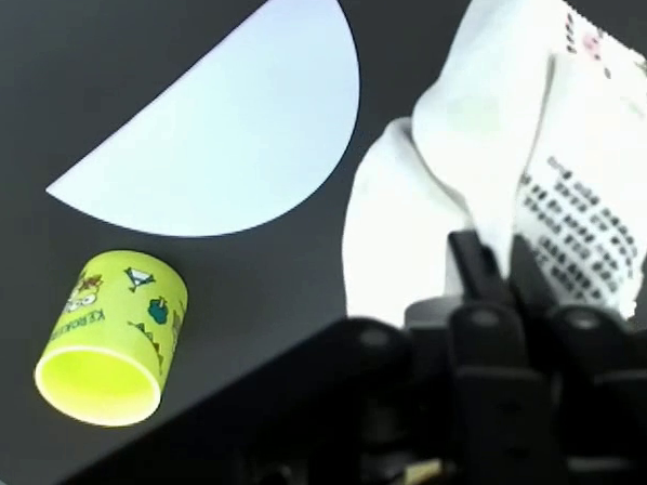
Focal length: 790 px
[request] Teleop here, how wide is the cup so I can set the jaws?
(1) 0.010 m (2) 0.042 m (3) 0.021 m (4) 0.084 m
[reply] 4
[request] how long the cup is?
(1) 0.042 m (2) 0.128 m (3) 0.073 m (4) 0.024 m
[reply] 2
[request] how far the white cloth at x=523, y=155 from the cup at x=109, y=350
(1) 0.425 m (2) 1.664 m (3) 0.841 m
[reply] 1
